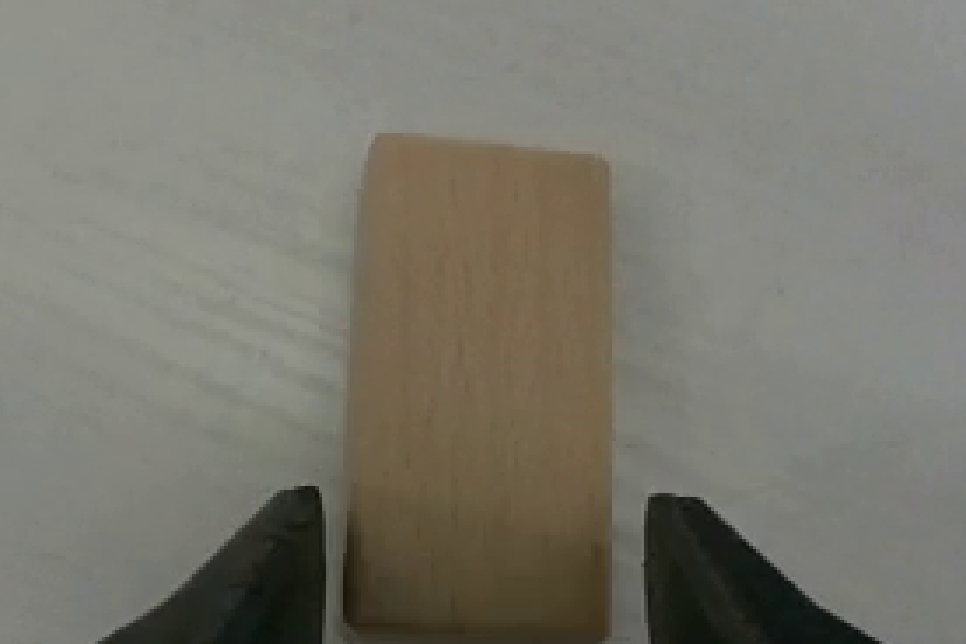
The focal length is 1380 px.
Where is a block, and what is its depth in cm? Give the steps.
Pixel: (481, 250)
Edges: (475, 637), (485, 144)
Size in pixels = sqrt((485 - 475)**2 + (637 - 144)**2) = 493 px
Actual size ~ 5.3 cm
Depth = focal length * actual size / size in pixels = 1380 * 5.3 / 493 = 14.8 cm
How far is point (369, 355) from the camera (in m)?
0.14
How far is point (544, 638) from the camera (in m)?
0.14
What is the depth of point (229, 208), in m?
0.17
